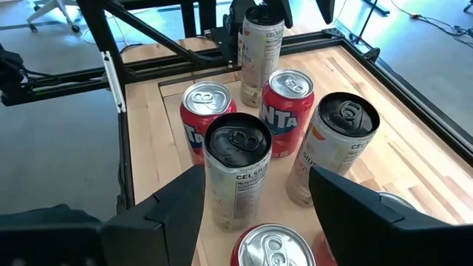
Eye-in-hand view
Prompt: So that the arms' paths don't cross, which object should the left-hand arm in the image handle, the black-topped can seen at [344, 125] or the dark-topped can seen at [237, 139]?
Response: the dark-topped can

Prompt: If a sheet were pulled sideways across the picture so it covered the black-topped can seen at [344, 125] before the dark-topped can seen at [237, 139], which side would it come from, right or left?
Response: right

